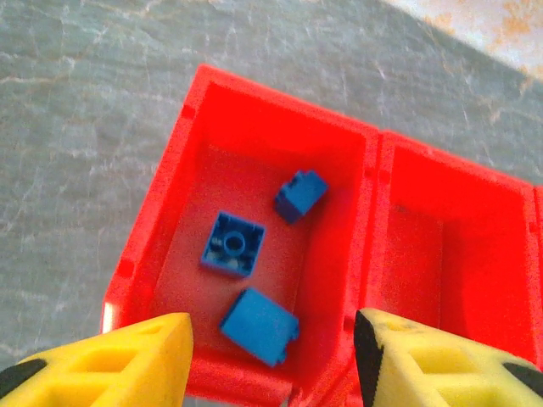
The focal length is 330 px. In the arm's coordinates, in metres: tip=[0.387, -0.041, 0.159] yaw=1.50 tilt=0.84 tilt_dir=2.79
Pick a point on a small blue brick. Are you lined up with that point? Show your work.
Small blue brick: at (257, 324)
Spot straight below the gripper: (215, 325)
Gap right in the picture ≈ 0.024 m
Gap up in the picture ≈ 0.001 m
Picture right, in the arm's axes = (cos(yaw), sin(yaw)) = (cos(1.50), sin(1.50)) = (0.071, 0.997)
Picture up, in the arm's axes = (-sin(yaw), cos(yaw)) = (-0.997, 0.071)
Move = gap right · picture right + gap up · picture up = 0.024 · (0.071, 0.997) + 0.001 · (-0.997, 0.071) = (0.001, 0.024) m
Target = tip + move = (0.387, -0.041) + (0.001, 0.024) = (0.388, -0.017) m
Length of the move = √(0.001² + 0.024²) = 0.024 m
Lined up (within 0.02 m)? 0.024 ≥ 0.02, so no
